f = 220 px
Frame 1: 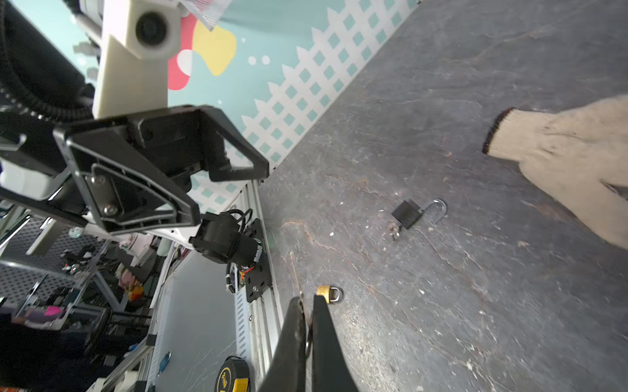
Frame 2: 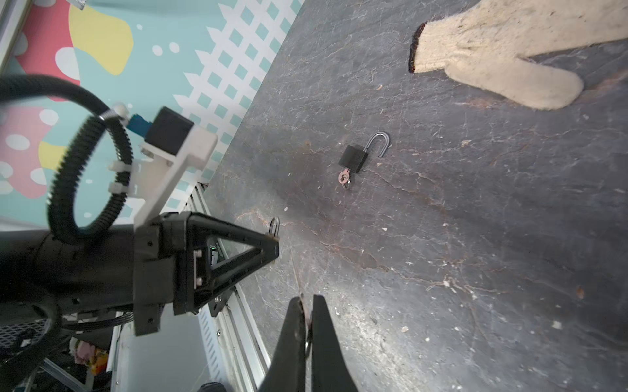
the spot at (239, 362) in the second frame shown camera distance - 33 cm
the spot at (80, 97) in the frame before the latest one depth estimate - 18 cm
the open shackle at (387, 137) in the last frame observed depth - 27 cm
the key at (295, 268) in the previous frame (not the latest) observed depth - 43 cm
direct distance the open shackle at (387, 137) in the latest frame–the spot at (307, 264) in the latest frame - 19 cm
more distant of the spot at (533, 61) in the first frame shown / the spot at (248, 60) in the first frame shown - the spot at (248, 60) in the first frame shown
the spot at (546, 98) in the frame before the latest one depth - 27 cm
